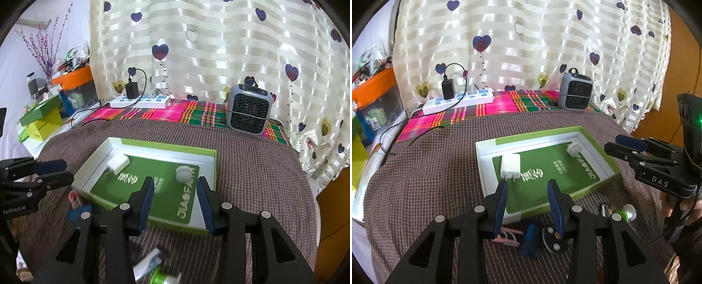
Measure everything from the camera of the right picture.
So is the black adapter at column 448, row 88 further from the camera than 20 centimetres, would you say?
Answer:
Yes
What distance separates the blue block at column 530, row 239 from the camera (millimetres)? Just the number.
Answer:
138
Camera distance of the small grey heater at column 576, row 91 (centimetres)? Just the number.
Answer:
37.9
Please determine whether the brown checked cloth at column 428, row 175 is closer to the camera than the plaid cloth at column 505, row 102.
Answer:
Yes
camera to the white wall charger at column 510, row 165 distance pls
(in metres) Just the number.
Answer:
0.220
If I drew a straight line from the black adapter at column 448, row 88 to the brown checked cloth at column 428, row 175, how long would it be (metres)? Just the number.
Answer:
0.292
